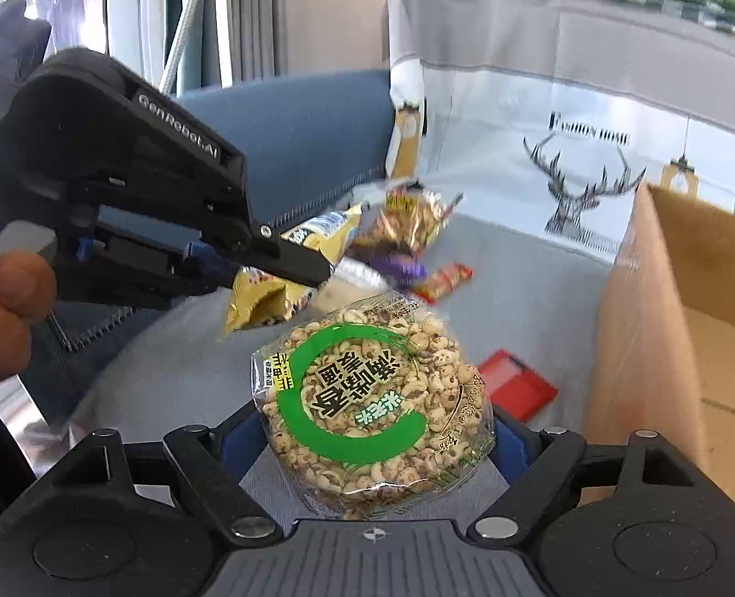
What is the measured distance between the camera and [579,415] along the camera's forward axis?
0.255 m

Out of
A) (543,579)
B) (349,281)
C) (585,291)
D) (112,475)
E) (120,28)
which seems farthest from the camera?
(120,28)

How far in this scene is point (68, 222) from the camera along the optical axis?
106mm

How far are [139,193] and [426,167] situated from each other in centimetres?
56.8

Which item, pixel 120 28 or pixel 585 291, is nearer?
pixel 585 291

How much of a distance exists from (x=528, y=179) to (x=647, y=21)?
13.54 inches

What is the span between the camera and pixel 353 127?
0.486 metres

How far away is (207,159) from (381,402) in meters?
0.090

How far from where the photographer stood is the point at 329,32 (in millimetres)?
850

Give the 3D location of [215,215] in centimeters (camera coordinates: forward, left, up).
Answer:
(14.1, 5.5, 3.0)

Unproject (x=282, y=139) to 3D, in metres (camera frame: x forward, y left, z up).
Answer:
(0.386, 0.086, 0.160)

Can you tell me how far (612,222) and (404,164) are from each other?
31.2cm

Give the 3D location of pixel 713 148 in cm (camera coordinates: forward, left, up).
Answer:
(41.5, -50.5, 22.6)

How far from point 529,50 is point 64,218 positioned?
64.8 centimetres

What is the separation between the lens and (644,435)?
79 mm

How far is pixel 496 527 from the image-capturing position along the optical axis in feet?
0.181

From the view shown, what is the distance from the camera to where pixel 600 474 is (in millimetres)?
76

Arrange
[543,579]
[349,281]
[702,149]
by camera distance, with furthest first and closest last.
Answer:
[702,149] > [349,281] > [543,579]

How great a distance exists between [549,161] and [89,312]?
23.10 inches

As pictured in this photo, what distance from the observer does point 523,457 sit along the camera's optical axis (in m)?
0.093

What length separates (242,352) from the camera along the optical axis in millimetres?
302

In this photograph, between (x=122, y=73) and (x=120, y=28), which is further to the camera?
(x=120, y=28)

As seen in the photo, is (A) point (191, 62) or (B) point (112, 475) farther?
(A) point (191, 62)
